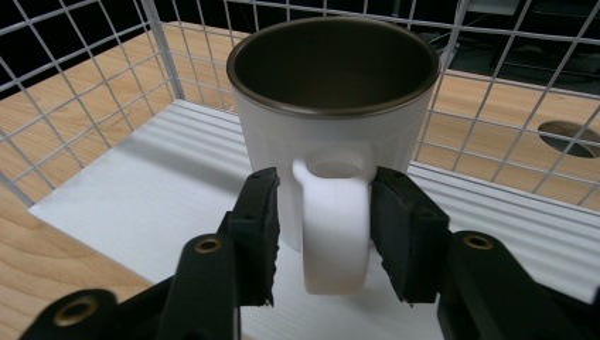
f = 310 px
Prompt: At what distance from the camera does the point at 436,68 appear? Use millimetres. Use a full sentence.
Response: The range from the camera to the point at 436,68 is 119 mm.

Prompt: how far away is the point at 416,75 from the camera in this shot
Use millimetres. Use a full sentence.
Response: The point at 416,75 lies at roughly 140 mm from the camera.

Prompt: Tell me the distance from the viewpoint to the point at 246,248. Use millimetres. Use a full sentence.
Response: The point at 246,248 has a depth from the camera of 71 mm.

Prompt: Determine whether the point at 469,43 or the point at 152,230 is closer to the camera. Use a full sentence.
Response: Comparing the point at 469,43 and the point at 152,230, the smaller distance from the camera belongs to the point at 152,230.

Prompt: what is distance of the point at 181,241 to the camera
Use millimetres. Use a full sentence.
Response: In camera coordinates, the point at 181,241 has a depth of 188 mm.

